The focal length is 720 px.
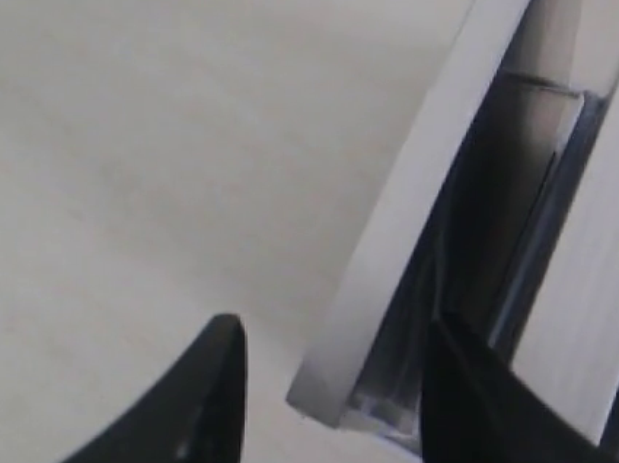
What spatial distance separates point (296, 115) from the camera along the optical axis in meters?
0.383

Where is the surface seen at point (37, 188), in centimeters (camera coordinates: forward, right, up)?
(40.0, -14.8, 2.4)

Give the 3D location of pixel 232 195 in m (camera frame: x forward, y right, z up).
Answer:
(0.377, -0.040, 0.019)

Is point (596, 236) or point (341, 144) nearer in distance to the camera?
point (596, 236)

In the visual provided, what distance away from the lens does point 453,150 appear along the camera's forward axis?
13.3 cm

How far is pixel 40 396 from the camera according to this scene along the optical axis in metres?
0.365

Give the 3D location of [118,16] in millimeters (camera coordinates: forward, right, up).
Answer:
(424, -113, 127)

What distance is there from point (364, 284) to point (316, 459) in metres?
0.222

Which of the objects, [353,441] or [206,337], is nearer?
[206,337]

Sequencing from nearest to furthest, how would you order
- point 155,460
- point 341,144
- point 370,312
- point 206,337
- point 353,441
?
point 155,460
point 206,337
point 370,312
point 353,441
point 341,144

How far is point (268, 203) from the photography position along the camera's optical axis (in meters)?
0.372

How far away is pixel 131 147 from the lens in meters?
0.396

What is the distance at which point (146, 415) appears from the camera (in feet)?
0.285

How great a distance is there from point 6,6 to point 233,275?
23.1 centimetres

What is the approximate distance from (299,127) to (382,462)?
0.171 meters

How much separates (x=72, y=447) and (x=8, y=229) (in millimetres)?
121

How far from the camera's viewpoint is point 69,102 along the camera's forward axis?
0.413 m

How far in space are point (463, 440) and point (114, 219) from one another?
12.52 inches

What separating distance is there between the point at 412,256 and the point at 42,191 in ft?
1.031

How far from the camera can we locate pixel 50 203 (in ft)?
1.297

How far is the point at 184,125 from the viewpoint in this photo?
0.394m

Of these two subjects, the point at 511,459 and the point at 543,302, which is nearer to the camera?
the point at 511,459

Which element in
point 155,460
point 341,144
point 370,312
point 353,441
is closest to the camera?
point 155,460
